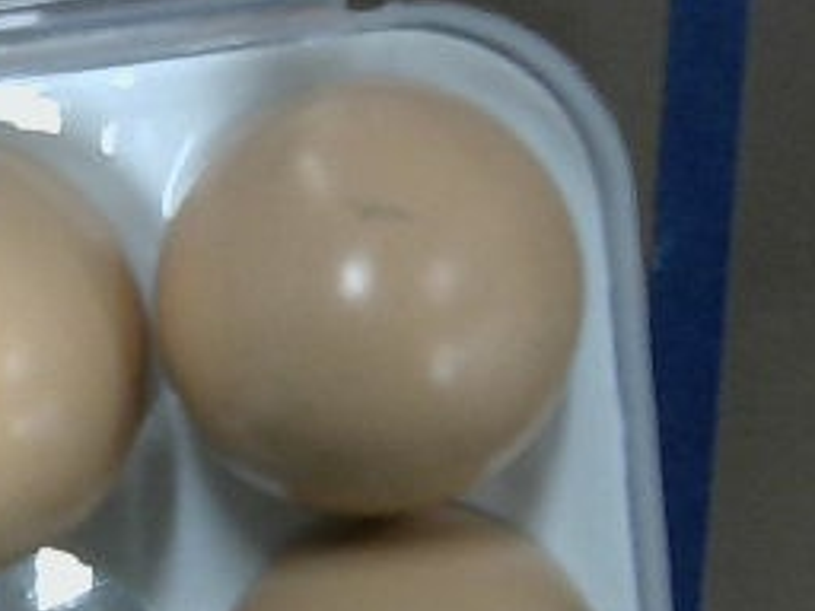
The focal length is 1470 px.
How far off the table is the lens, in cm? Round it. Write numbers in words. nineteen centimetres
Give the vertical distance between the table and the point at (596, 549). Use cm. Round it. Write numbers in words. three centimetres
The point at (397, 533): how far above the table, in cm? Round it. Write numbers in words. four centimetres
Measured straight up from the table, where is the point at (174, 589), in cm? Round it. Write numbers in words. three centimetres
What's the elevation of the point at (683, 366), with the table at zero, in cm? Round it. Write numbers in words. zero centimetres
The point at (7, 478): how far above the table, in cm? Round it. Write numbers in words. six centimetres
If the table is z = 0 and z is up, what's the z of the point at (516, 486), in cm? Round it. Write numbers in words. three centimetres
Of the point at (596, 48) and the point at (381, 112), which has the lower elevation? the point at (596, 48)
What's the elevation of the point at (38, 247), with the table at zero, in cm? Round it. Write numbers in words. five centimetres
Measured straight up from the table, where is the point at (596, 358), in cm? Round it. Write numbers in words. three centimetres
